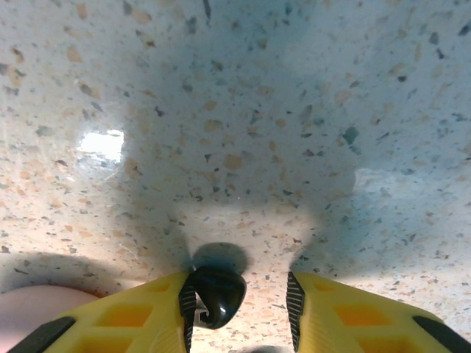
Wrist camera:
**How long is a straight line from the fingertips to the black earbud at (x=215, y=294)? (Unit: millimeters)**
12 mm.

